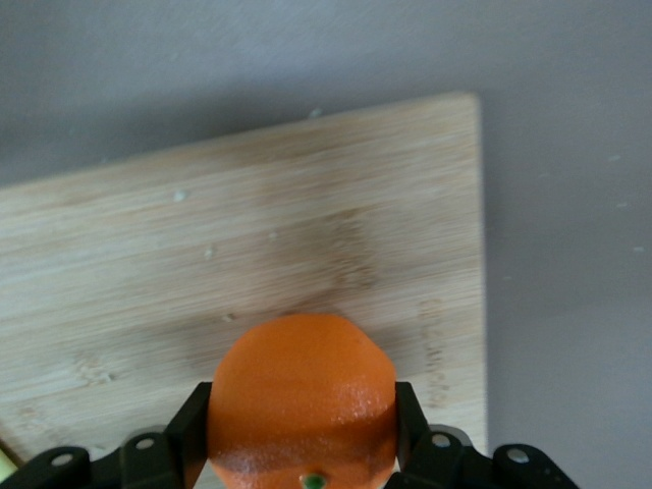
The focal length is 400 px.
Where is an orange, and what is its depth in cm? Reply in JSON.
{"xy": [302, 404], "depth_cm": 12.4}
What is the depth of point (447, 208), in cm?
16.0
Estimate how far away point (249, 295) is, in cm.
16.5
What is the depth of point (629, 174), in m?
0.180
